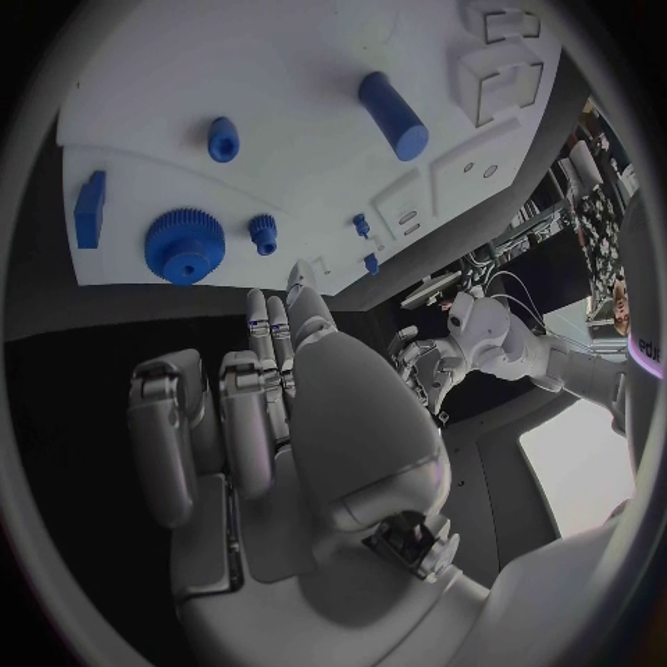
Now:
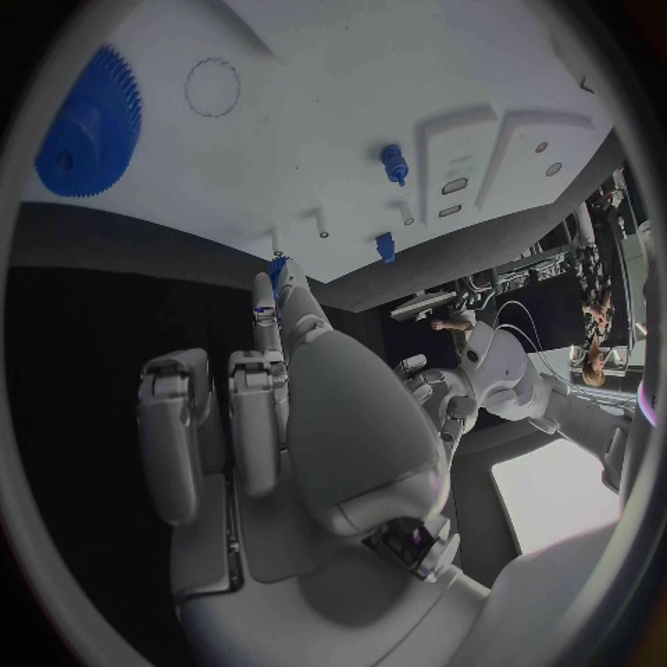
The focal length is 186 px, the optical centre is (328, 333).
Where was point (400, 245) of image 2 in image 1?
[382, 259]
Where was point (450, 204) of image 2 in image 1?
[410, 226]
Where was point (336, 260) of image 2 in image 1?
[339, 279]
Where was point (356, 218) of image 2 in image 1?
[346, 253]
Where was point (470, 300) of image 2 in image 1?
[475, 277]
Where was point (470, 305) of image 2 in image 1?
[475, 281]
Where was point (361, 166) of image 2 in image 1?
[342, 229]
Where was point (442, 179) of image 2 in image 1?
[396, 218]
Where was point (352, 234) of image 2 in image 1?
[346, 262]
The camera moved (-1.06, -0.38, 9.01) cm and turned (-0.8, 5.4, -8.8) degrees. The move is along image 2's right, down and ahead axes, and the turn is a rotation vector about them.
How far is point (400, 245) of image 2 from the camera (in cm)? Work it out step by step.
In image 1: (382, 259)
Lens distortion: too large to triangulate
Depth ≈ 22.9 cm
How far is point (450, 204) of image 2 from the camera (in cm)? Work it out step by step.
In image 1: (410, 226)
Lens distortion: too large to triangulate
Depth ≈ 13.9 cm
